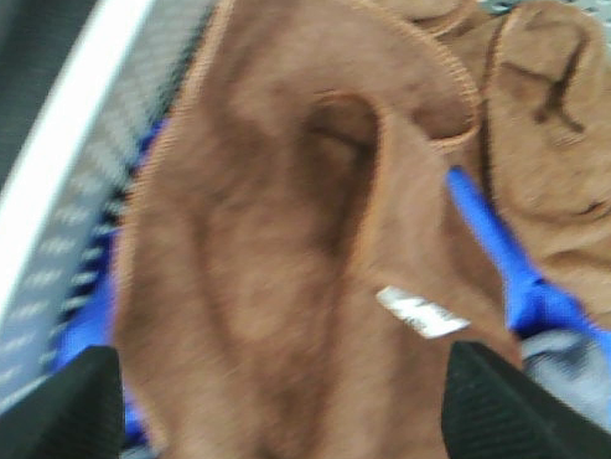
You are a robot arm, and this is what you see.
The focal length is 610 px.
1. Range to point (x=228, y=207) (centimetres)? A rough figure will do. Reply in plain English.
Measured from the camera, point (x=228, y=207) is 23 centimeters away.
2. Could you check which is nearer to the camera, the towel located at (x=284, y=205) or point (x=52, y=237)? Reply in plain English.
Checking the towel located at (x=284, y=205) against point (x=52, y=237), the one with less depth is point (x=52, y=237).
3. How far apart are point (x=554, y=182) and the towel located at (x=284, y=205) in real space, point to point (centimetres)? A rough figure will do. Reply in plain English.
The segment joining point (x=554, y=182) and the towel located at (x=284, y=205) has a length of 12 centimeters.
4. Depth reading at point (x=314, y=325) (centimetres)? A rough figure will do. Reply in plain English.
The distance from the camera to point (x=314, y=325) is 23 centimeters.
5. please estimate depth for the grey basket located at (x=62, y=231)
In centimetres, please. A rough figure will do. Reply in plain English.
Along the camera's viewing axis, the grey basket located at (x=62, y=231) is 18 centimeters out.
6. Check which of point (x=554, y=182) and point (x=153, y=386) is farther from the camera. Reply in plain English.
Between point (x=554, y=182) and point (x=153, y=386), the more distant from the lens is point (x=554, y=182).
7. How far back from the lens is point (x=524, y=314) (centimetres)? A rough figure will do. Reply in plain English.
Looking through the camera, point (x=524, y=314) is about 29 centimeters away.
